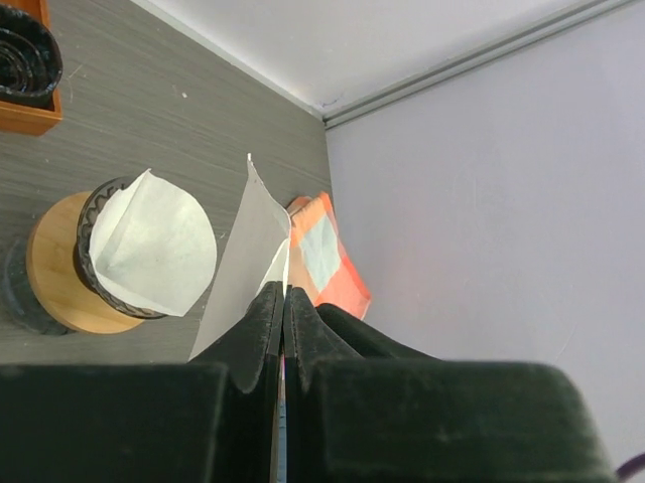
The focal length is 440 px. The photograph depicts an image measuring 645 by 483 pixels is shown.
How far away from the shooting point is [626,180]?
0.709 m

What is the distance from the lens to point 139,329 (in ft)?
1.555

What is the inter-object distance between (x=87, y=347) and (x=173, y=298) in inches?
7.29

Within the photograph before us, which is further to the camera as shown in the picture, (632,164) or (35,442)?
(632,164)

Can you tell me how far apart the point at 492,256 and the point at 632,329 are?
0.225m

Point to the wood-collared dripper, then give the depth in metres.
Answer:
(55, 267), 0.309 metres

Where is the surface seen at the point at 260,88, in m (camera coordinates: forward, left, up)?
(0.782, 0.113, 0.278)

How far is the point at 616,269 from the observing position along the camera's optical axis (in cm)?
70.1

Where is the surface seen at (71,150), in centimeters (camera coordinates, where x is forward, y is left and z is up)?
(44.9, 27.2, 9.9)

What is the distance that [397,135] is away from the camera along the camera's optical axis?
0.926 m

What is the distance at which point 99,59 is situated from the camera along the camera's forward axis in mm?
503

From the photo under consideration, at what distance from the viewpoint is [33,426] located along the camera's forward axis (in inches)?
1.17

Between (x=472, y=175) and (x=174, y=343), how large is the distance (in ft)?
2.000

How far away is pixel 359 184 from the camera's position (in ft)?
3.149

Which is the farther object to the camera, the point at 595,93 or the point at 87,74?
the point at 595,93

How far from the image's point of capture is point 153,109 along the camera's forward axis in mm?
560

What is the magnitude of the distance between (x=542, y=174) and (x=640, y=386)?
1.161ft

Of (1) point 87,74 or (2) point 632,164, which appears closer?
(1) point 87,74
